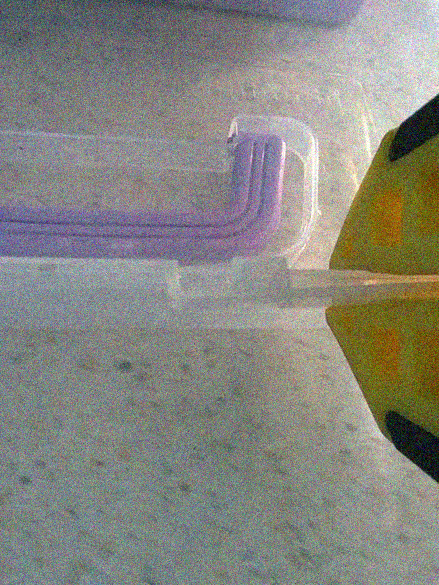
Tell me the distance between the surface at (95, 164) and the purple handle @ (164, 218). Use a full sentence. The real-world distance between the surface at (95, 164) and the purple handle @ (164, 218) is approximately 3.8 cm.
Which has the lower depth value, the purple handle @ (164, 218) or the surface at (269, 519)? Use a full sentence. Between the purple handle @ (164, 218) and the surface at (269, 519), the one more in the foreground is the surface at (269, 519).
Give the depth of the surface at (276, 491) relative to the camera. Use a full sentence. The distance between the lens and the surface at (276, 491) is 10.9 cm.
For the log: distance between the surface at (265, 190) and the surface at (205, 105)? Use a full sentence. The vector from the surface at (265, 190) to the surface at (205, 105) has a length of 5.3 cm.
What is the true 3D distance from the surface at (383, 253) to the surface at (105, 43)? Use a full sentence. The estimated distance from the surface at (105, 43) to the surface at (383, 253) is 16.7 cm.
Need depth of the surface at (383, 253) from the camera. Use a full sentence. The surface at (383, 253) is at a depth of 6.6 cm.
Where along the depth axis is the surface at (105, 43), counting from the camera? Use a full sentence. Along the camera's viewing axis, the surface at (105, 43) is 16.3 cm out.
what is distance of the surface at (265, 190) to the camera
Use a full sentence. In this image, the depth of the surface at (265, 190) is roughly 14.2 cm.
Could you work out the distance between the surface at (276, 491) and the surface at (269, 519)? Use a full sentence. The distance separating the surface at (276, 491) and the surface at (269, 519) is roughly 0.8 cm.
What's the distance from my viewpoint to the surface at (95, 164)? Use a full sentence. Along the camera's viewing axis, the surface at (95, 164) is 14.0 cm out.
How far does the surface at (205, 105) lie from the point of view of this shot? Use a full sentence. In camera coordinates, the surface at (205, 105) has a depth of 15.9 cm.
